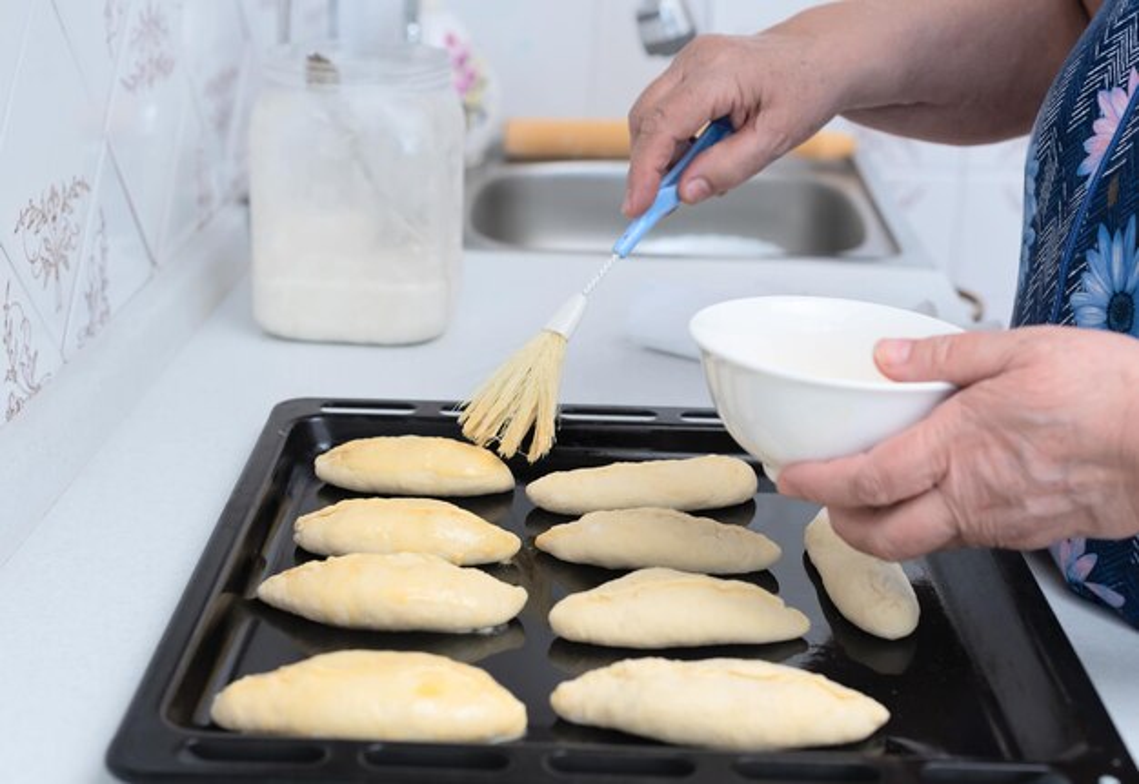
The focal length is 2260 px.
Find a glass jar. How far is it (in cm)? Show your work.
Pixel: (355, 193)
Endpoints: (355, 51), (355, 339)
Apparent size = 339 - 51 = 288 px
Physical size: about 17.9 cm
Depth = focal length * physical size / apparent size = 2260 * 17.9 / 288 = 140.5 cm
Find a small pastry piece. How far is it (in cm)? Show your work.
Pixel: (721, 703)
Endpoints: (554, 692), (888, 717)
Apparent size = sqrt((888 - 554)^2 + (717 - 692)^2) = 335 px
Physical size: about 14.7 cm
Depth = focal length * physical size / apparent size = 2260 * 14.7 / 335 = 99.2 cm
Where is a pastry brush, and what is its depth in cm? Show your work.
Pixel: (546, 351)
Endpoints: (484, 442), (721, 119)
Apparent size = sqrt((721 - 484)^2 + (442 - 119)^2) = 401 px
Physical size: about 21.7 cm
Depth = focal length * physical size / apparent size = 2260 * 21.7 / 401 = 122.3 cm
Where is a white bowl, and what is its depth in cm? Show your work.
Pixel: (810, 375)
Endpoints: (705, 366), (952, 388)
Apparent size = sqrt((952 - 705)^2 + (388 - 366)^2) = 248 px
Physical size: about 11.2 cm
Depth = focal length * physical size / apparent size = 2260 * 11.2 / 248 = 102.1 cm
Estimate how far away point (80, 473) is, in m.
1.226
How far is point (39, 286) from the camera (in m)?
1.219
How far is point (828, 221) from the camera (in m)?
1.976
